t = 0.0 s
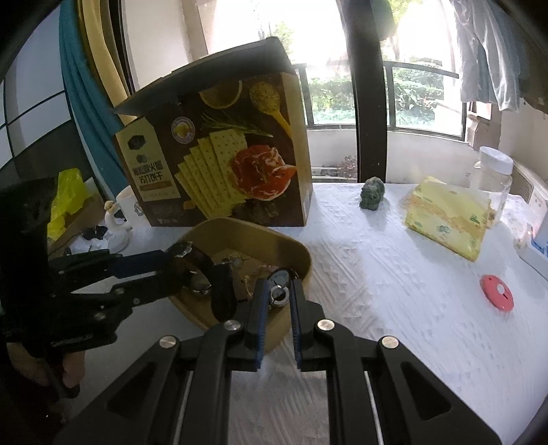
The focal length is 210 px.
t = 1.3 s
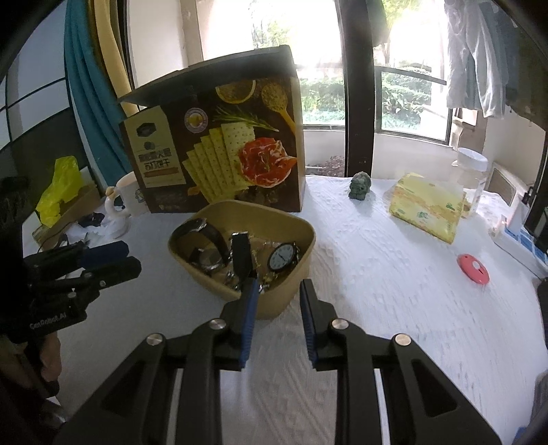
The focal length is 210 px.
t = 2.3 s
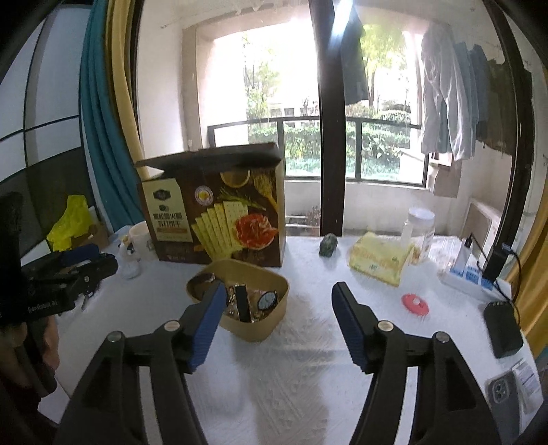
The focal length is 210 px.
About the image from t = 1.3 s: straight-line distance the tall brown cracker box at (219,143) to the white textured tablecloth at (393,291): 0.30 m
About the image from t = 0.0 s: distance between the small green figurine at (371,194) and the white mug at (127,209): 0.47 m
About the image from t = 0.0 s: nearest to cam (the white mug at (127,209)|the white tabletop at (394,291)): the white tabletop
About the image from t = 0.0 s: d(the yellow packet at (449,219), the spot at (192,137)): 0.35 m
